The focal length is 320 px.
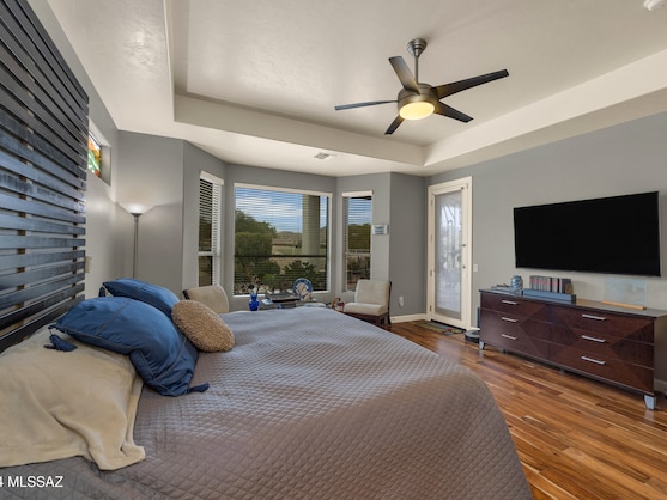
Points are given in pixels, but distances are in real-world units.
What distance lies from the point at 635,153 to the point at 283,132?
374 cm

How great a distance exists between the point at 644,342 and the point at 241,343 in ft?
10.6

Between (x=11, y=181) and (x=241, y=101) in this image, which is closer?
(x=11, y=181)

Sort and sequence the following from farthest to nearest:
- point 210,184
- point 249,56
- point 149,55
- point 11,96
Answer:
point 210,184
point 249,56
point 149,55
point 11,96

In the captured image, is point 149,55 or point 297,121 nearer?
point 149,55

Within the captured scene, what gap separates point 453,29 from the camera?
2.37 m

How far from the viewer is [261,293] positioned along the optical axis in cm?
529

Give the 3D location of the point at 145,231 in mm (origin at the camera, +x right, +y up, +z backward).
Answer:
(-2136, 212, -3742)

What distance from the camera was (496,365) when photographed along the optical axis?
349 centimetres

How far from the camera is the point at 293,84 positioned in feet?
10.4

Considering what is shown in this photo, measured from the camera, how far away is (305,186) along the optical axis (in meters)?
5.66

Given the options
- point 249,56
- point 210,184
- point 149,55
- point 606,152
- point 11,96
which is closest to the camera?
point 11,96

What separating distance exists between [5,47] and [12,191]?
557 millimetres

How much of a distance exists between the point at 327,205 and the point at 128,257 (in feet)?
10.7

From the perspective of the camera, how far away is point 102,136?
3091 mm

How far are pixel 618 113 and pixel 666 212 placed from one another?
3.36 feet

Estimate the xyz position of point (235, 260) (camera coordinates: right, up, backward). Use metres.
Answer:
(-1.54, -0.16, -5.13)

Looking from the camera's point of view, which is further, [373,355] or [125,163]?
[125,163]

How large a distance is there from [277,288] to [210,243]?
52.7 inches

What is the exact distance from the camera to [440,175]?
17.8 ft

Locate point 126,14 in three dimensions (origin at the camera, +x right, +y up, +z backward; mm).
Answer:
(-1204, 1372, -1916)

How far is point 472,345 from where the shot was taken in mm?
4253

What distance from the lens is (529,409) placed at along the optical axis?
253 centimetres
